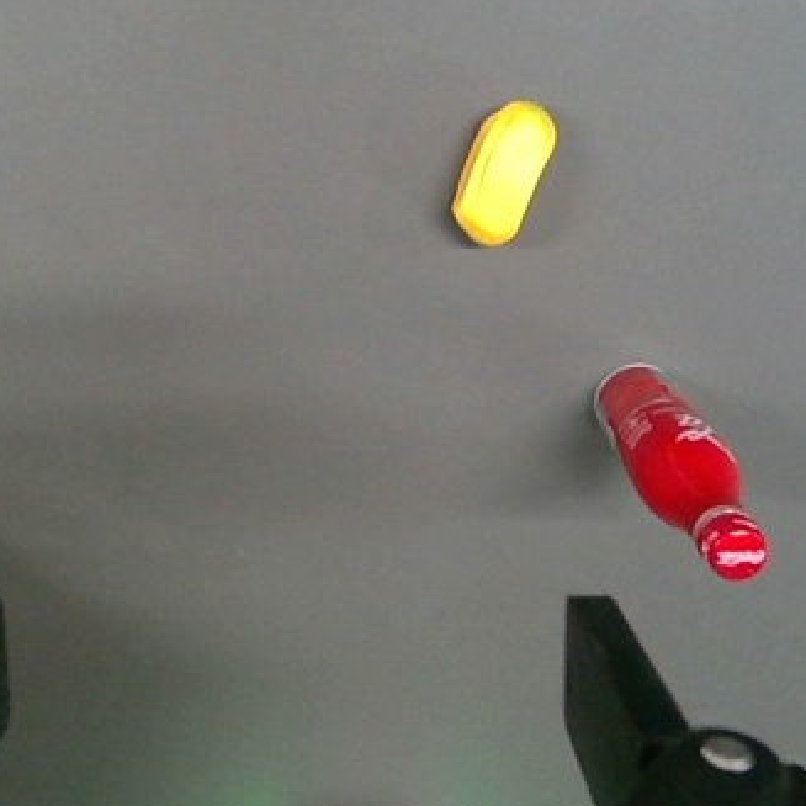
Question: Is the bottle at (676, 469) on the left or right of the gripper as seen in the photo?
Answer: That's right.

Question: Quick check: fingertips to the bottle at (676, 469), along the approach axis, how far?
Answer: 31.4 cm ahead.

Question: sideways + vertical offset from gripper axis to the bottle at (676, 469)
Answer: It's 17.9 cm to the right and 7.8 cm down in the gripper's frame.

